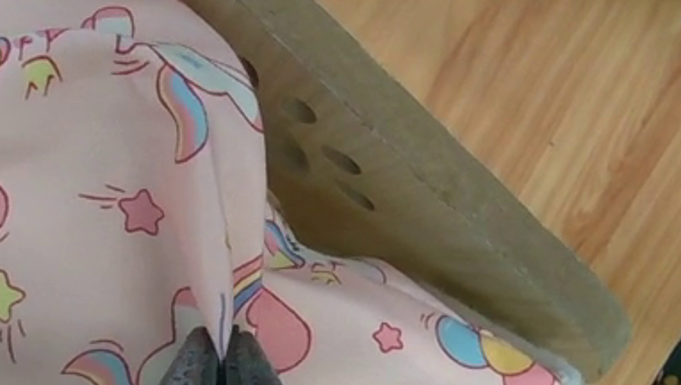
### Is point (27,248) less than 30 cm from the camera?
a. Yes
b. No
a. Yes

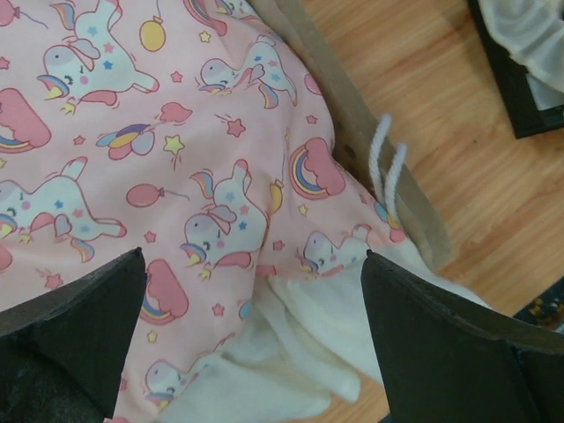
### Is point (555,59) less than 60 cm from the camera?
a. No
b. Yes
b. Yes

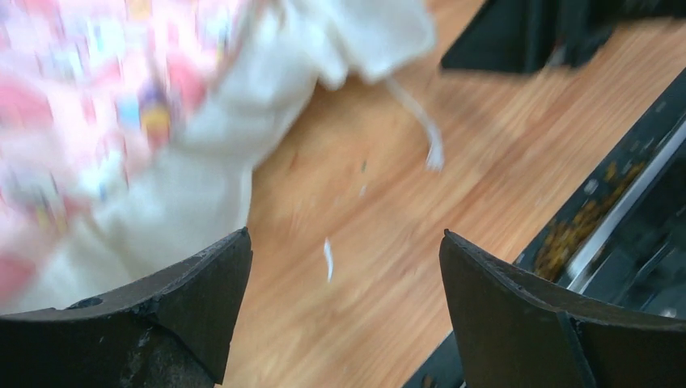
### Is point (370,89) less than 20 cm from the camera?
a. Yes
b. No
b. No

